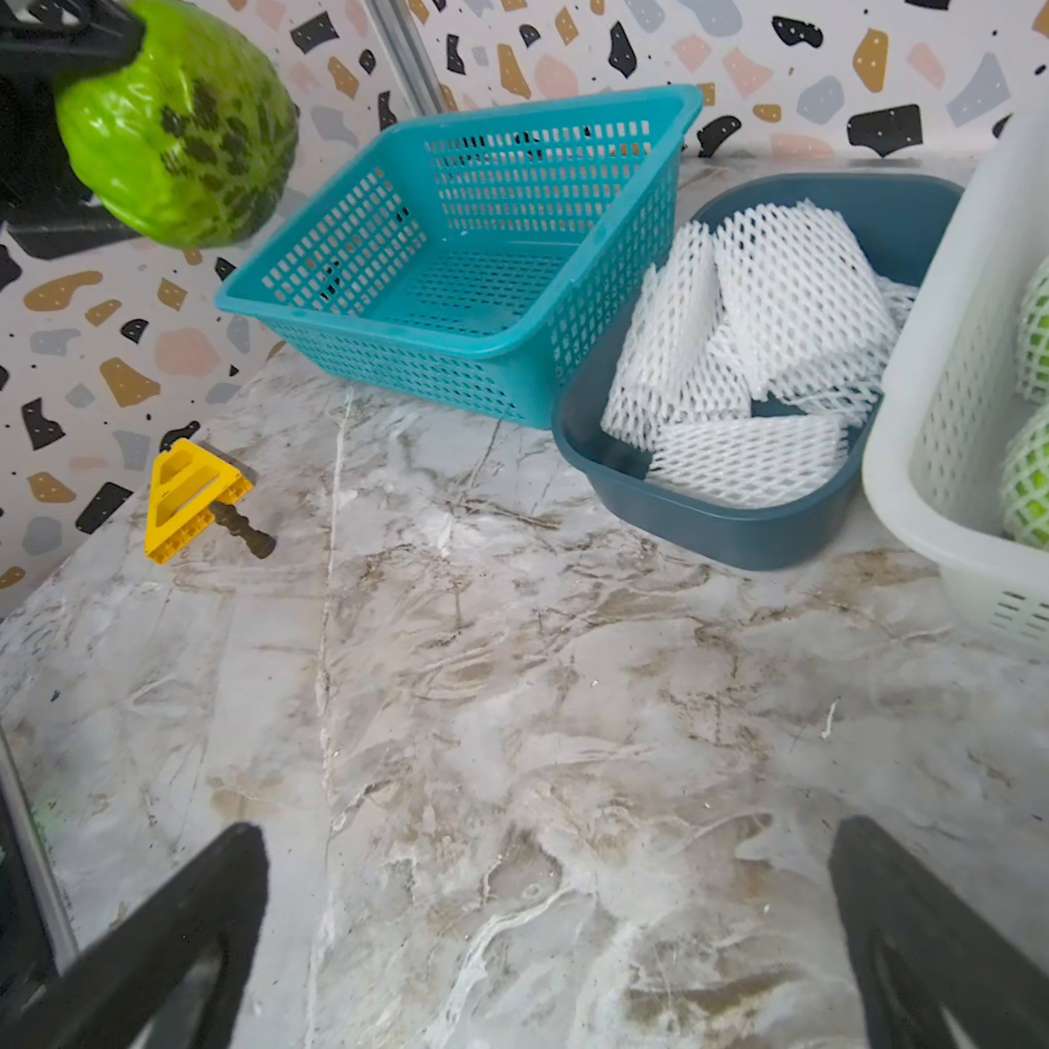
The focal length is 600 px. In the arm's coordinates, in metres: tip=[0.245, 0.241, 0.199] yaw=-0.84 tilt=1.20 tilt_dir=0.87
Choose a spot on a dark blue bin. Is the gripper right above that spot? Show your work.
Dark blue bin: pixel (898, 211)
Spot straight below the gripper: (717, 975)
Offset right in the picture ≈ 0.172 m
Offset up in the picture ≈ 0.331 m
Picture right, in the arm's axes = (cos(yaw), sin(yaw)) = (cos(-0.84), sin(-0.84)) = (0.667, -0.745)
Picture up, in the arm's axes = (-sin(yaw), cos(yaw)) = (0.745, 0.667)
Move = offset right · picture right + offset up · picture up = 0.172 · (0.667, -0.745) + 0.331 · (0.745, 0.667) = (0.361, 0.093) m
Target = tip + move = (0.245, 0.241) + (0.361, 0.093) = (0.606, 0.334) m
Distance to move = √(0.361² + 0.093²) = 0.373 m
Lined up (within 0.02 m)? 0.373 ≥ 0.02, so no
